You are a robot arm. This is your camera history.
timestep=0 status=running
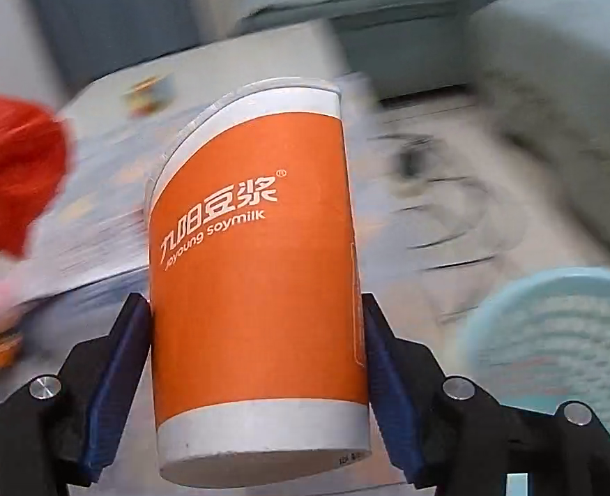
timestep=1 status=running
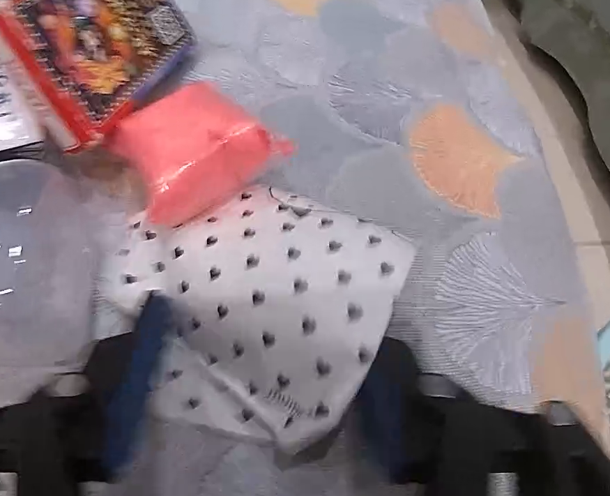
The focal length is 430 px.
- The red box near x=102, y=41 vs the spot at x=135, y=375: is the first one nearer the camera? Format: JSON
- {"result": false}
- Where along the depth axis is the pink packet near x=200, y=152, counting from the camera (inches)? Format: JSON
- {"result_in": 4.9}
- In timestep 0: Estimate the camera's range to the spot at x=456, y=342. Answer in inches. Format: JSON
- {"result_in": 13.3}
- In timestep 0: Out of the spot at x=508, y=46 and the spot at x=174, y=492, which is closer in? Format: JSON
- {"result": "spot at x=174, y=492"}
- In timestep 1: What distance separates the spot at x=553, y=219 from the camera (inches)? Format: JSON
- {"result_in": 6.0}
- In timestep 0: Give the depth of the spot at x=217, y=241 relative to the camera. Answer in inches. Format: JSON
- {"result_in": 4.3}
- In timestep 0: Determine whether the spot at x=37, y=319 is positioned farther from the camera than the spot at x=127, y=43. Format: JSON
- {"result": false}
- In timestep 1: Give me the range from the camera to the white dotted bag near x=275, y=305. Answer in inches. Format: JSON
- {"result_in": 4.2}
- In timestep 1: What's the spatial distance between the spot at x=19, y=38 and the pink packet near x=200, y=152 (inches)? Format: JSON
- {"result_in": 2.8}
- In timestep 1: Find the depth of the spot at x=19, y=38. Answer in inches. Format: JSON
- {"result_in": 4.0}
